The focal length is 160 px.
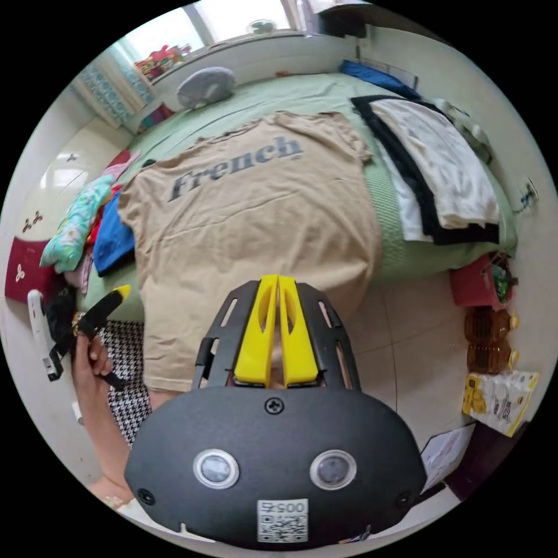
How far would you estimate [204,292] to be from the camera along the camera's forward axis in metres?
0.273

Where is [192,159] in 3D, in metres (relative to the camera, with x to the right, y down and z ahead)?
(-0.281, -0.393, 0.386)

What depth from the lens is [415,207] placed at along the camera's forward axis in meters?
0.204

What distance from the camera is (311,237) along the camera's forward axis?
260 millimetres

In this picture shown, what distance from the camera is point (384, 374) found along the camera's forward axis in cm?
58.6

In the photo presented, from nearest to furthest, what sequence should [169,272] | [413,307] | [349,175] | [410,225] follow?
1. [410,225]
2. [349,175]
3. [169,272]
4. [413,307]

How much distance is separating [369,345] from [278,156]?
0.779 m

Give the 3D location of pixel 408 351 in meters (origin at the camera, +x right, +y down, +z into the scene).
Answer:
(0.614, 0.332, 0.583)

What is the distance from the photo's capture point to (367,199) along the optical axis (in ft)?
0.797

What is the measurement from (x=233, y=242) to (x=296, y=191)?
0.152 metres

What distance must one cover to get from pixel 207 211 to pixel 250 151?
0.200 meters

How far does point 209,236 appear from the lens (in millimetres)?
298

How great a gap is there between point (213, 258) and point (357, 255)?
256 millimetres

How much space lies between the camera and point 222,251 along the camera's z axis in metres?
0.285

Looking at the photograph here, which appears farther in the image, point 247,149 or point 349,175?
point 247,149

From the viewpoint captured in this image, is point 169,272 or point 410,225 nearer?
point 410,225

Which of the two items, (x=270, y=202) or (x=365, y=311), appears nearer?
(x=270, y=202)

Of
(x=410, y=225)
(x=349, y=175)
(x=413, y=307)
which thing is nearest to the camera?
(x=410, y=225)

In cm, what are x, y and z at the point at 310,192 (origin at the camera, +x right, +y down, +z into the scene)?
(5.7, -16.6, 26.9)

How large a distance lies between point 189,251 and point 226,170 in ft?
0.750

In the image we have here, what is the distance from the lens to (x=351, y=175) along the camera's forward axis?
25.6cm

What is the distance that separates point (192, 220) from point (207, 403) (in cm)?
37.5

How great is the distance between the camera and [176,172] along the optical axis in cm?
38.3
